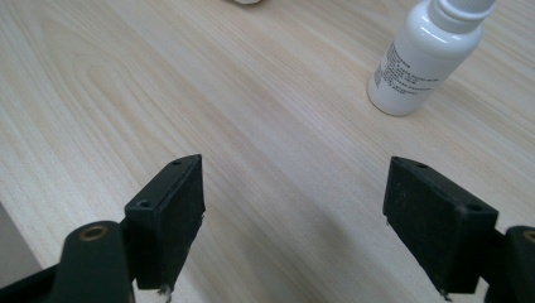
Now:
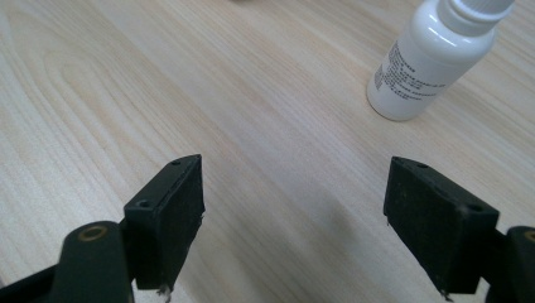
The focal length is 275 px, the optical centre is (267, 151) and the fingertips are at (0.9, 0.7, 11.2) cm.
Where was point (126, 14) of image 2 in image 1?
[146, 21]
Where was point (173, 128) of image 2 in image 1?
[188, 122]
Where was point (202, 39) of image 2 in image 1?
[215, 43]
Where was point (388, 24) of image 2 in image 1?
[386, 28]
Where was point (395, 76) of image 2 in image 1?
[392, 72]
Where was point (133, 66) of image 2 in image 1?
[152, 67]
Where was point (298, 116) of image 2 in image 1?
[303, 112]
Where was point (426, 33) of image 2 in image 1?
[419, 32]
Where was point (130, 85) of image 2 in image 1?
[149, 84]
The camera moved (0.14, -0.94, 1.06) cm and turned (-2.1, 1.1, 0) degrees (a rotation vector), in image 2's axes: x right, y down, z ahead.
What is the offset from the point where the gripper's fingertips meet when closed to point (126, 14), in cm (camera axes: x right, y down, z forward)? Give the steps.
Same point in image 1: (146, 21)
Lens distortion: small
Corrected for the turn = (146, 21) rotated by (2.1, -1.1, 0) degrees = (137, 7)
Parallax in x = 137 - 126 = 11 px
Pixels from centre = 137 - 267 = -130 px
Depth = (focal length × move right - pixels from centre × move ahead) / parallax = (275 × 0.14 - (-130) × 1.06) / 11 = (38.5 - (-137.8)) / 11 = 176.3 / 11 = 16.0 cm
Right of the camera = (x - centre x) × depth / focal length = (126 - 267) × 16.0 / 275 = -8.2 cm
Down from the camera = (y - centre y) × depth / focal length = (14 - 151) × 16.0 / 275 = -8.0 cm
From the fingertips = (right, down, depth) - fingertips = (-8.2, -8.0, 16.0) - (0.9, 0.7, 11.2) = (-9.1, -8.7, 4.8) cm
Would the fingertips close on that exact spot? no
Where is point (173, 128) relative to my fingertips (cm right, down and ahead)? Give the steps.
Same point in image 1: (188, 122)
Lens distortion: small
Corrected for the turn = (188, 122) rotated by (2.1, -1.1, 0) degrees = (182, 112)
Parallax in y = 112 - 128 = -16 px
Pixels from centre = 112 - 151 = -39 px
Depth = (focal length × move down - pixels from centre × move ahead) / parallax = (275 × (-0.94) - (-39) × 1.06) / (-16) = (-258.5 - (-41.34)) / (-16) = -217.16 / (-16) = 13.6 cm
Right of the camera = (x - centre x) × depth / focal length = (173 - 267) × 13.6 / 275 = -4.6 cm
Down from the camera = (y - centre y) × depth / focal length = (128 - 151) × 13.6 / 275 = -1.1 cm
From the fingertips = (right, down, depth) - fingertips = (-4.6, -1.1, 13.6) - (0.9, 0.7, 11.2) = (-5.5, -1.8, 2.4) cm
Would the fingertips close on that exact spot? no
